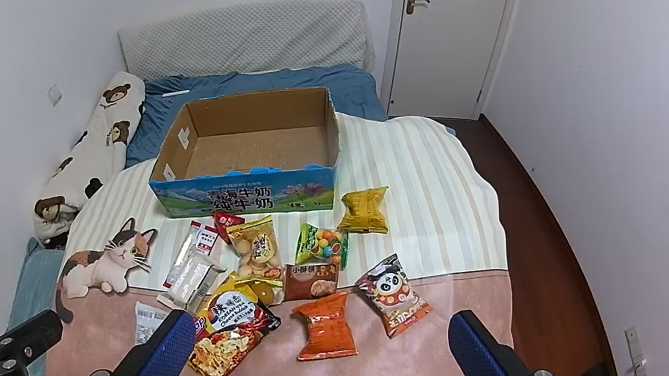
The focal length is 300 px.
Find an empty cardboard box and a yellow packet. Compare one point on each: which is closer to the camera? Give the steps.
Empty cardboard box: pixel (250, 149), depth: about 63.0 cm
Yellow packet: pixel (364, 209), depth: about 48.3 cm
Compare the depths: 48.3 < 63.0
Closer to the camera: yellow packet
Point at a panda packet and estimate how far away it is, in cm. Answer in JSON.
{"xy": [393, 293], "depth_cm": 41.3}
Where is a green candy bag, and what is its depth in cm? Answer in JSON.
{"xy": [322, 245], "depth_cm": 47.7}
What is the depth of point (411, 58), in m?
1.738
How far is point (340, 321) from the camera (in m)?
0.398
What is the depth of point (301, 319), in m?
0.434
